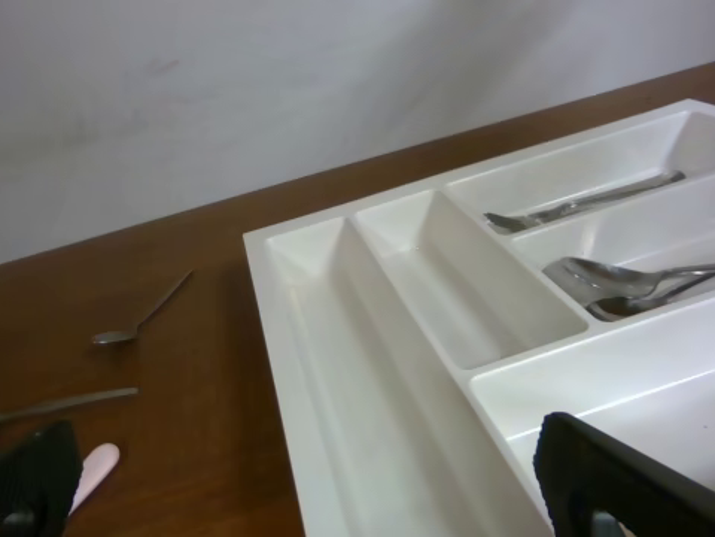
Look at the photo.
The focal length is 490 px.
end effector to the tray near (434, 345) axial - 0.15 metres
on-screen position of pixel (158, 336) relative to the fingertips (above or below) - Above
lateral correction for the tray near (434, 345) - Right
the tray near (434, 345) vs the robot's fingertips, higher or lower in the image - Higher
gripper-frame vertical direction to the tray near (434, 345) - Down
